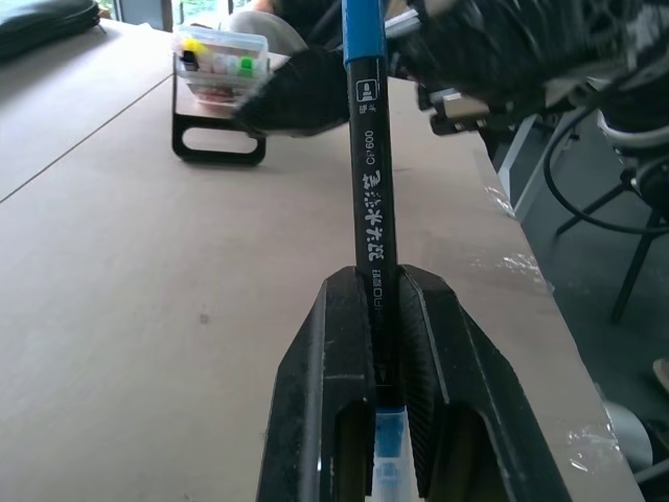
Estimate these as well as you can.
* **distance from camera to the pen at x=372, y=187:** 9 centimetres
* **distance from camera to the surface at x=125, y=316:** 21 centimetres
* **distance from camera to the surface at x=416, y=359:** 7 centimetres
* **distance from camera to the surface at x=189, y=336:** 21 centimetres
* **distance from camera to the surface at x=516, y=230:** 34 centimetres
* **distance from camera to the surface at x=107, y=368:** 19 centimetres
* **the surface at x=52, y=275 distance from viewpoint:** 22 centimetres
* **the surface at x=182, y=117 z distance from camera:** 34 centimetres
